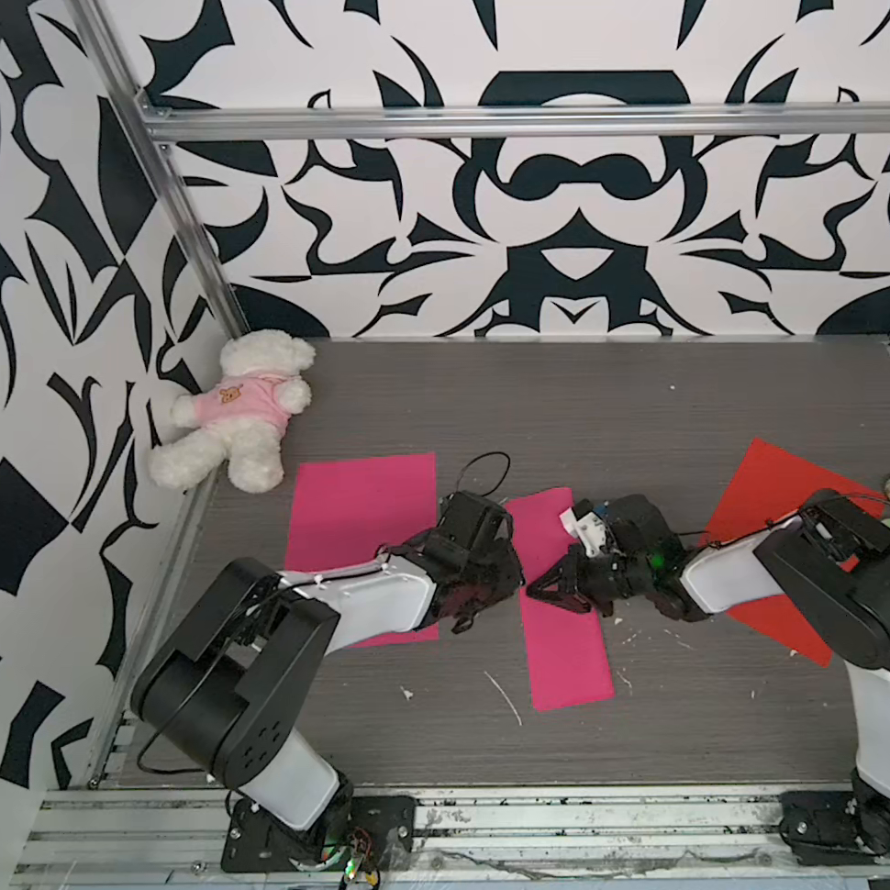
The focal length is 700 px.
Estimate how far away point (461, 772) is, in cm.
80.1
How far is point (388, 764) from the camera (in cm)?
80.8
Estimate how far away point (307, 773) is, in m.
0.597
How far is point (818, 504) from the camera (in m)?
0.595
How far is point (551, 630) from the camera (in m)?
0.895
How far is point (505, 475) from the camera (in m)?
0.831
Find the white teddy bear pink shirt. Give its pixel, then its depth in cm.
(240, 424), 101.5 cm
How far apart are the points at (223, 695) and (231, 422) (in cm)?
63.4
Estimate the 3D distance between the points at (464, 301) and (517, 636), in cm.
58.2
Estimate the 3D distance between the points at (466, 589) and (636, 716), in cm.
28.0
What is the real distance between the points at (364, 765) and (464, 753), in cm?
11.8
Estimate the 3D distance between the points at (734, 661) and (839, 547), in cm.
34.2
